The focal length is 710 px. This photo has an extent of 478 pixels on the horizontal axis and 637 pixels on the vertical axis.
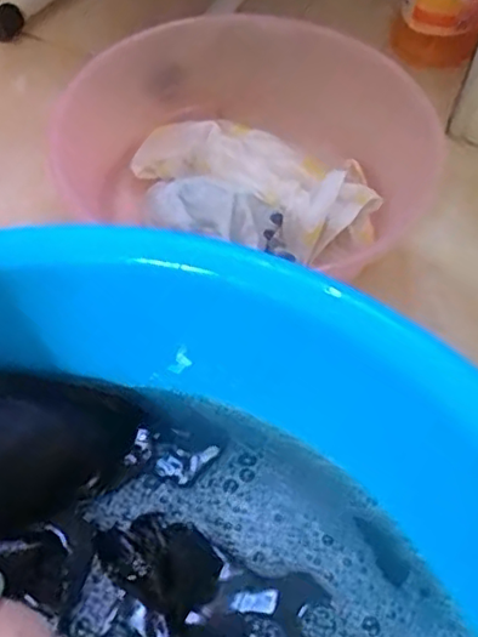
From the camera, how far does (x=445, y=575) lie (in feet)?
1.223

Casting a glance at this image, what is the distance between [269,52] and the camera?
616mm

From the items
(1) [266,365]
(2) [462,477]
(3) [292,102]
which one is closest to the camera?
(2) [462,477]

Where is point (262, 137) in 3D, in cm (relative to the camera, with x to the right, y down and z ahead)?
(2.1, -15.8, 60.2)

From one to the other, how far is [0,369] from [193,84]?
39.8 cm

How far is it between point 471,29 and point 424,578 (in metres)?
0.513

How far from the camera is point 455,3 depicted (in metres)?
0.665

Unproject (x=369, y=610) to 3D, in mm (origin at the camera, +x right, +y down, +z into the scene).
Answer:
(64, 142, 362)

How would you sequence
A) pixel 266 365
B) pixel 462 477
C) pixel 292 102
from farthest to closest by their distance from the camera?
pixel 292 102 → pixel 266 365 → pixel 462 477

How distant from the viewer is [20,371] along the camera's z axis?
40.1 centimetres

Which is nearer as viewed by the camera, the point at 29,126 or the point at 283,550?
the point at 283,550

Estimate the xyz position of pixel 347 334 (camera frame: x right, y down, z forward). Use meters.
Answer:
(0.053, 0.007, 0.350)

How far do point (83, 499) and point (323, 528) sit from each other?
129 mm

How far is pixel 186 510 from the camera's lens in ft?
1.263

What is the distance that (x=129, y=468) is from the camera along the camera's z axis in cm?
39.7

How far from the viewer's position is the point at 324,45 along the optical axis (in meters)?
0.569

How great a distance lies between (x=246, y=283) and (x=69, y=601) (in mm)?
182

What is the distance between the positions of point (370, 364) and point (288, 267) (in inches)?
2.49

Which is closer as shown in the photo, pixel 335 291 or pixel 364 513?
pixel 335 291

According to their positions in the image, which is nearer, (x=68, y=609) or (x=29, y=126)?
(x=68, y=609)

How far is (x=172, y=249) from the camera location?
1.206 feet

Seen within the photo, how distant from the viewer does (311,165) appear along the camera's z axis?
1.951ft

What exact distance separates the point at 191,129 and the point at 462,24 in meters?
0.290
